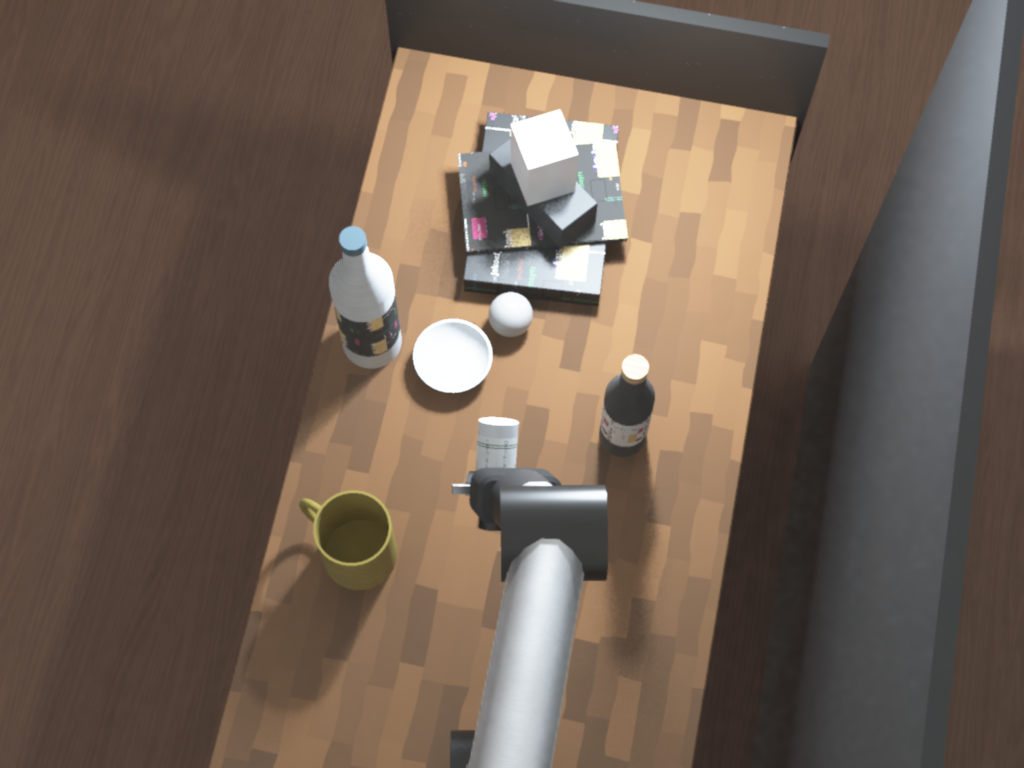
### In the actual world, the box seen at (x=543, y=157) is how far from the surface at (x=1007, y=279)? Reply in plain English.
Just about 144 cm.

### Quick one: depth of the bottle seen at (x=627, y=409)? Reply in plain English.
Estimated at 201 cm.

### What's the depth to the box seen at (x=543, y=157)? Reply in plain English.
It's 208 cm away.

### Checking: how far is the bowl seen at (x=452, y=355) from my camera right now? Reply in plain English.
Estimated at 220 cm.

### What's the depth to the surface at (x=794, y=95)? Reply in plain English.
Approximately 228 cm.

